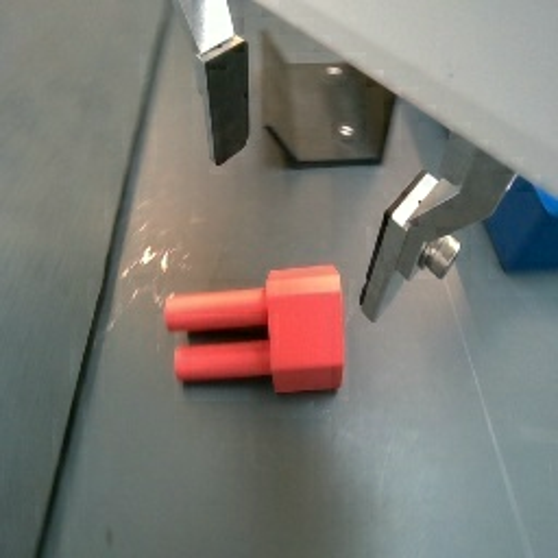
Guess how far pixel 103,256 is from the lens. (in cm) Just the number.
24.7
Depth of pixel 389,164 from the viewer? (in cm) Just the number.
30.5
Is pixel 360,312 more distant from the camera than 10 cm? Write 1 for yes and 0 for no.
1
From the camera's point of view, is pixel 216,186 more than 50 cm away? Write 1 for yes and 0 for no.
0
